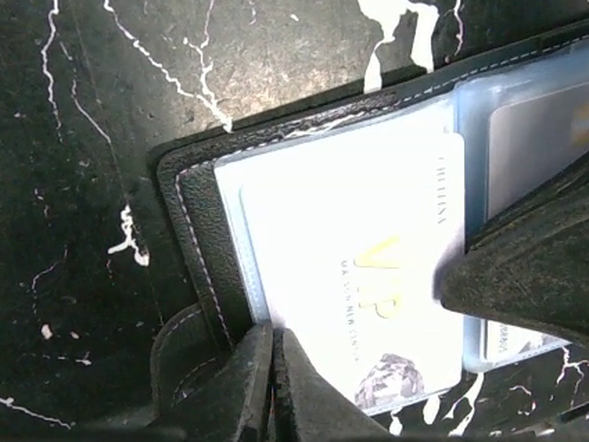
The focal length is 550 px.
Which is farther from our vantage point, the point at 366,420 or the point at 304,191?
the point at 304,191

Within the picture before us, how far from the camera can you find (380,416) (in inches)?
7.26

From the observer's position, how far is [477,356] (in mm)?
182

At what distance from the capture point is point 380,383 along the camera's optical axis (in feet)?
0.549

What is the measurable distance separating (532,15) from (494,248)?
61mm

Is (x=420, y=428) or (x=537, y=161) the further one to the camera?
(x=420, y=428)

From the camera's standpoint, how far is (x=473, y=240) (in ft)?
0.485

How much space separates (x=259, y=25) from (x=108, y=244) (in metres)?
0.059

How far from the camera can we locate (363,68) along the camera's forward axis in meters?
0.132

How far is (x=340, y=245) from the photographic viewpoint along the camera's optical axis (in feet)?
0.464

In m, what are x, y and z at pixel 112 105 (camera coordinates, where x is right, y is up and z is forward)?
(-0.038, 0.024, 0.114)

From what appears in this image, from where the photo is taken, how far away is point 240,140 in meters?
0.127

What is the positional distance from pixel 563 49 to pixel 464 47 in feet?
0.094

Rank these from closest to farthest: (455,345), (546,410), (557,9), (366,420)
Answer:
1. (366,420)
2. (557,9)
3. (455,345)
4. (546,410)

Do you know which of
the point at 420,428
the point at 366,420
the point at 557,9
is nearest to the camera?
the point at 366,420

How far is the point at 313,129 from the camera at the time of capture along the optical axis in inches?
5.12

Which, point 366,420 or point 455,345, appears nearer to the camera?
point 366,420

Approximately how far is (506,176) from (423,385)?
73mm

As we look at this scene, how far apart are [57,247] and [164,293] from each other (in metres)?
0.028

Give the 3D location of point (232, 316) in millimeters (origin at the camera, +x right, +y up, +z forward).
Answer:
(-16, -25, 142)

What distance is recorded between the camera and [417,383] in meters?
0.173

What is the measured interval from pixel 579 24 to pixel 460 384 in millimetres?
120

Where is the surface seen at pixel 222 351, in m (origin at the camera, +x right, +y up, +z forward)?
(-0.020, -0.036, 0.147)
